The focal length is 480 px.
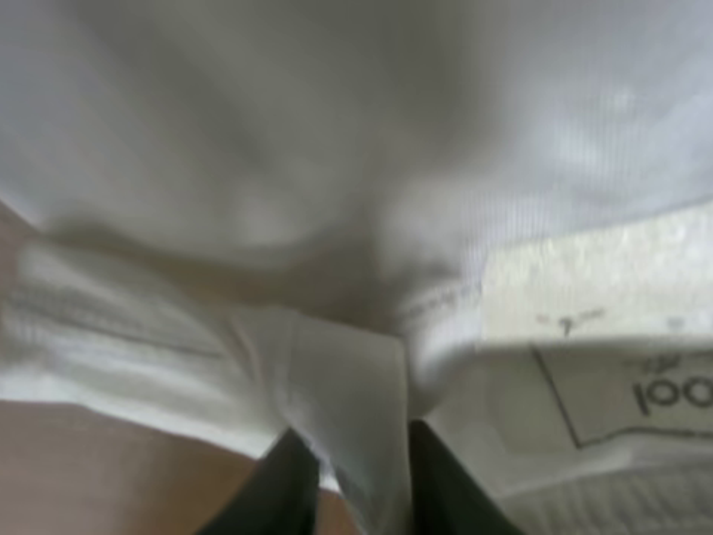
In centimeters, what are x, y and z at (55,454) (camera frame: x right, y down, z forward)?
(-13.7, 8.5, 21.8)

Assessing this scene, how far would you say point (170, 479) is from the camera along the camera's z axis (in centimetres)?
21.7

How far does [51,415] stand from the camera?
19.9cm

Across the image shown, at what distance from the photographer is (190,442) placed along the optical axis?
197 mm

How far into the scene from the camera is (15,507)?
258mm

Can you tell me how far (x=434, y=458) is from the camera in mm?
75

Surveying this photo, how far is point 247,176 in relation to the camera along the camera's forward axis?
0.105 meters

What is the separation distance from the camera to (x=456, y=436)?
13.5cm

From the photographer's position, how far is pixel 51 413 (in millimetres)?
198

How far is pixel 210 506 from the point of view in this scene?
227 mm
